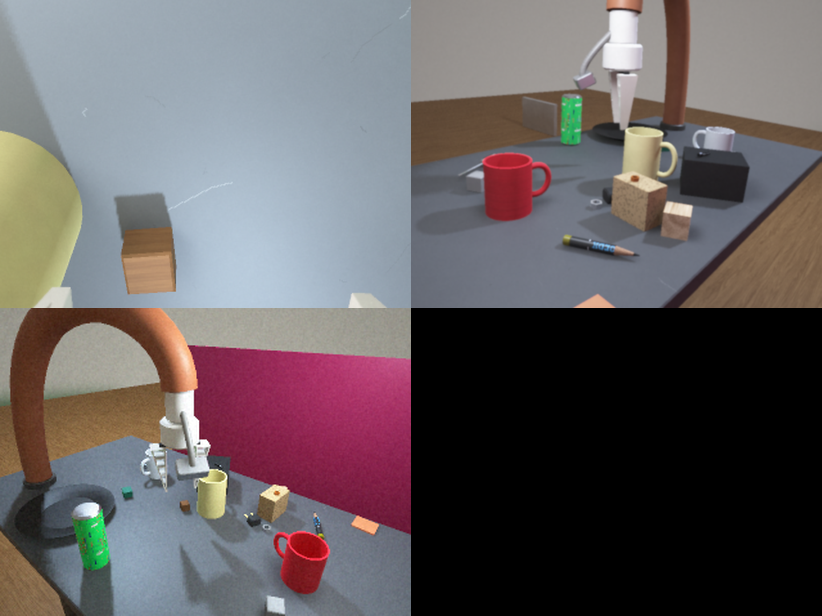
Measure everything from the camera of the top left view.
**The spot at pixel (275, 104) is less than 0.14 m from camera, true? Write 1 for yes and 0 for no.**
0

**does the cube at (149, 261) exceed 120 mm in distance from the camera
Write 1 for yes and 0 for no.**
1

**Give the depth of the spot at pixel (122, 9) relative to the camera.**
17.6 cm

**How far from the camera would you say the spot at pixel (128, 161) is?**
20.1 cm

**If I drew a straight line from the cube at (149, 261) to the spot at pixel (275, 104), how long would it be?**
8.4 cm

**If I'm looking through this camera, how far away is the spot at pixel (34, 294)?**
14.0 cm

